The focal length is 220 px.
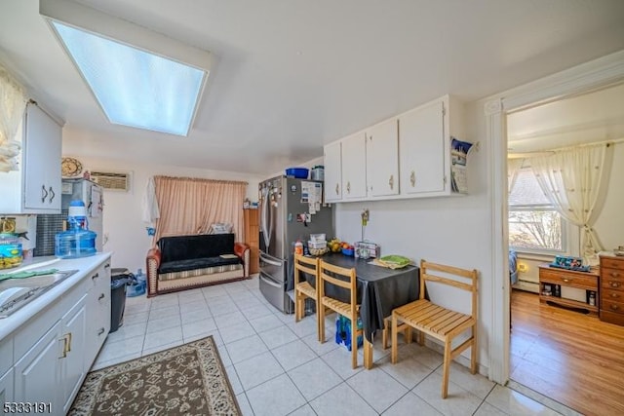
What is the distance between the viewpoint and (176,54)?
3.83 feet

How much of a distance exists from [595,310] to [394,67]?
12.9 feet

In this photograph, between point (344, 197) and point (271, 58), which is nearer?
point (271, 58)

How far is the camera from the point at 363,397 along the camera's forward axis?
1.57 metres

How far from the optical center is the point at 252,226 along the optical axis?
4.86 metres

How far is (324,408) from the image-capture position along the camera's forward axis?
1.48m

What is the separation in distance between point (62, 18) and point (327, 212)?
2.80 meters

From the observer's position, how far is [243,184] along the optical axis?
196 inches

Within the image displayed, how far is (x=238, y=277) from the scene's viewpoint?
4.23 metres

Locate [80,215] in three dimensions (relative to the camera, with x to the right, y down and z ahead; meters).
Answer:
(-2.26, 0.08, 2.13)

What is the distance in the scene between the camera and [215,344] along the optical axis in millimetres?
2201

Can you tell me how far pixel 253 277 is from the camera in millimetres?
4434

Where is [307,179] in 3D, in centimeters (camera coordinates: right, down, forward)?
(-6, -40, 309)

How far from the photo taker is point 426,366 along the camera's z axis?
73.9 inches

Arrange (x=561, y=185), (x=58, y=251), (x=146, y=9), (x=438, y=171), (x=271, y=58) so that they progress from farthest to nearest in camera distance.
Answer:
(x=561, y=185) > (x=58, y=251) > (x=438, y=171) > (x=271, y=58) > (x=146, y=9)

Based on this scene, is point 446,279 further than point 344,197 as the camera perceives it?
No

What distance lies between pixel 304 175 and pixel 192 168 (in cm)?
278

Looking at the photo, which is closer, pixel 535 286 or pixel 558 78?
pixel 558 78

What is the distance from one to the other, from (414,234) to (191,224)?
416cm

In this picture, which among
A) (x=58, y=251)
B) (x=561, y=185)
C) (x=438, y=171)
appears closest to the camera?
(x=438, y=171)

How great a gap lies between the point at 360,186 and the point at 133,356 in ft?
9.07

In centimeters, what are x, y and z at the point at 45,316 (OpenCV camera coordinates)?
(-136, 55, 112)

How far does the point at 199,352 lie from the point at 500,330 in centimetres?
259
